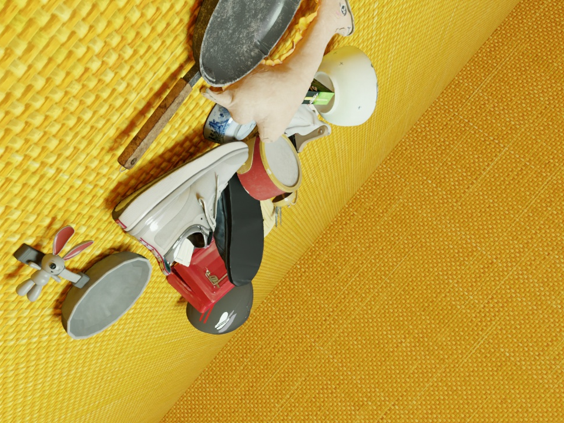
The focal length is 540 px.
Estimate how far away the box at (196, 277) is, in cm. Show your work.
Edges: (167, 281), (215, 244)
True size across the view ≈ 14.0 cm
Size in the image = sqrt((215 - 167)^2 + (281 - 244)^2) = 61 px
Distance = focal length * true size / size in the image = 540 * 14.0 / 61 = 123.9 cm
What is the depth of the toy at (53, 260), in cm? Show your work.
Edges: (22, 244), (92, 243)
True size across the view ≈ 8.9 cm
Size in the image = sqrt((92 - 22)^2 + (244 - 243)^2) = 70 px
Distance = focal length * true size / size in the image = 540 * 8.9 / 70 = 68.7 cm
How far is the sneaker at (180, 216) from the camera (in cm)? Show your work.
Edges: (143, 244), (247, 146)
True size across the view ≈ 22.1 cm
Size in the image = sqrt((247 - 143)^2 + (244 - 146)^2) = 143 px
Distance = focal length * true size / size in the image = 540 * 22.1 / 143 = 83.5 cm
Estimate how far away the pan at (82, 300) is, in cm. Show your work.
Edges: (15, 257), (151, 267)
True size across the view ≈ 20.9 cm
Size in the image = sqrt((151 - 15)^2 + (267 - 257)^2) = 136 px
Distance = focal length * true size / size in the image = 540 * 20.9 / 136 = 83.0 cm
